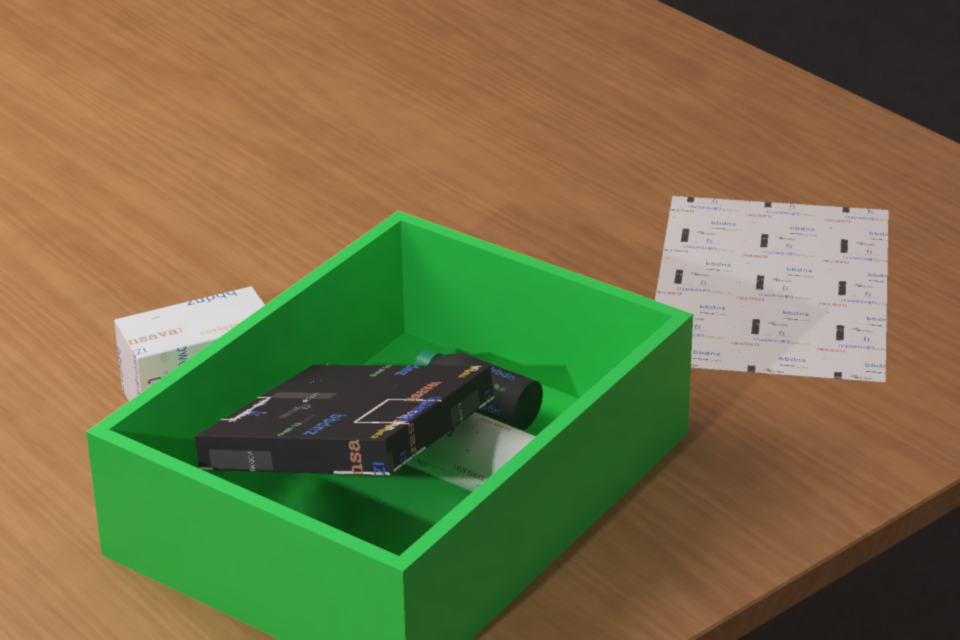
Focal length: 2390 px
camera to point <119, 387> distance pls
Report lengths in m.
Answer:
~2.08 m
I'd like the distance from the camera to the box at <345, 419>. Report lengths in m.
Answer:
~1.81 m
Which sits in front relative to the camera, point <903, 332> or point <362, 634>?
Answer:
point <362, 634>
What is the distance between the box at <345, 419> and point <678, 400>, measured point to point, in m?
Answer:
~0.31 m
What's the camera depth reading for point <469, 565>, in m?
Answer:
~1.76 m
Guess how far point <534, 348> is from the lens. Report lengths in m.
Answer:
~2.06 m
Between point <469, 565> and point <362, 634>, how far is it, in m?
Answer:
~0.09 m
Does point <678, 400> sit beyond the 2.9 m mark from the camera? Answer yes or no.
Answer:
no
